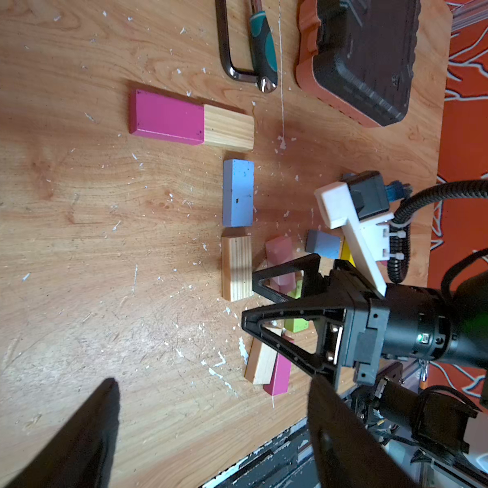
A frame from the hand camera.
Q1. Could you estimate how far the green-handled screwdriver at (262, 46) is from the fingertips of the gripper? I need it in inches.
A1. 11.0 inches.

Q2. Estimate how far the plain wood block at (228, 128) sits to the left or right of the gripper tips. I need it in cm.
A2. Right by 1.4 centimetres.

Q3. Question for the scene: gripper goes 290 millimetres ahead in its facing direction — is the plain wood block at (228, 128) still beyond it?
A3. No.

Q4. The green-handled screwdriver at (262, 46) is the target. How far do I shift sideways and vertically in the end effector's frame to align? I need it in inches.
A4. Right by 1.9 inches / up by 4.8 inches.

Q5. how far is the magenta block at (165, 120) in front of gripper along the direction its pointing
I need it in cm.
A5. 16.5 centimetres.

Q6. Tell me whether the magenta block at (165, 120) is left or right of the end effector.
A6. Left.

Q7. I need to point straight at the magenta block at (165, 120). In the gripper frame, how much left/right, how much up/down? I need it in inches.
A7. Left by 1.5 inches / up by 2.6 inches.

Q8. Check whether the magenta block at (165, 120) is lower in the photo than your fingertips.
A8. No.

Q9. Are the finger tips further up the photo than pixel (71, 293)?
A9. No.

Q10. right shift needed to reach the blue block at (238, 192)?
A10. Yes.

